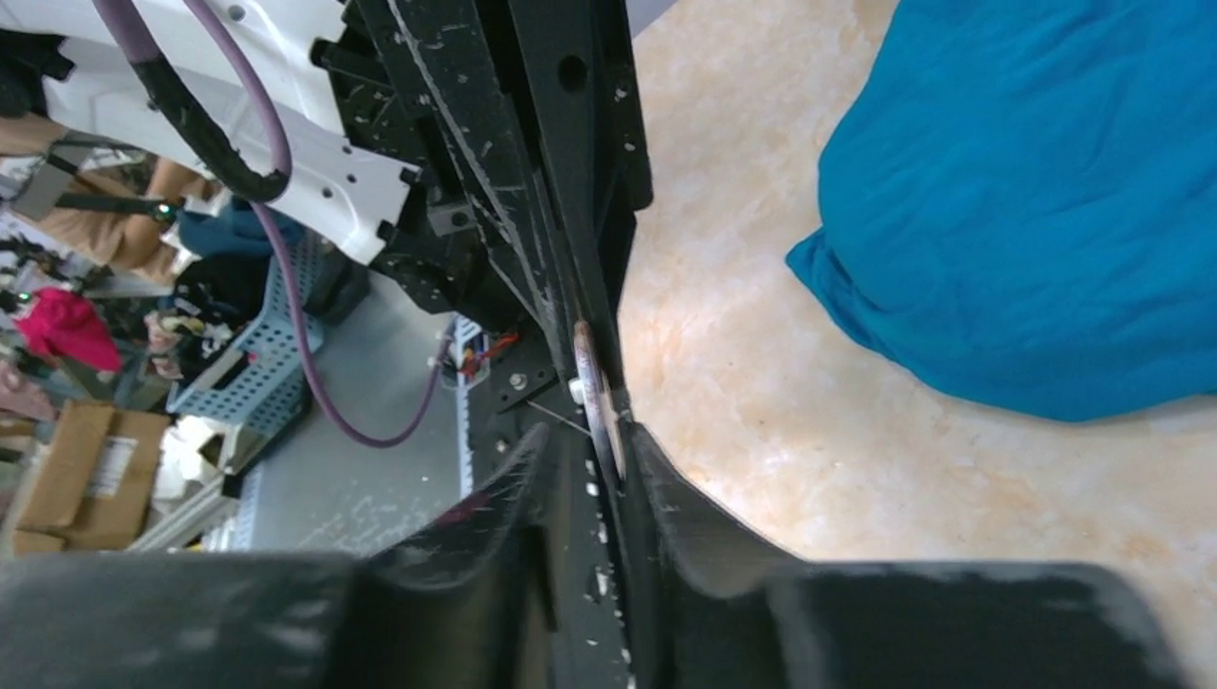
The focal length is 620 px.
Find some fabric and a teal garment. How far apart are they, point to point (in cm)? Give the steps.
Fabric: pixel (60, 326), depth ≈ 248.7 cm
Teal garment: pixel (1008, 259), depth ≈ 27.1 cm
Offset across the image ≈ 240.0 cm
Depth offset = 248.7 - 27.1 = 221.6 cm
Distance = √(offset across the image² + depth offset²) = √(240.0² + 221.6²) = 326.7 cm
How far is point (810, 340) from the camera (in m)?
0.37
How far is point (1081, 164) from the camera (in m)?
0.29
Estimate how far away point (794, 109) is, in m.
0.46
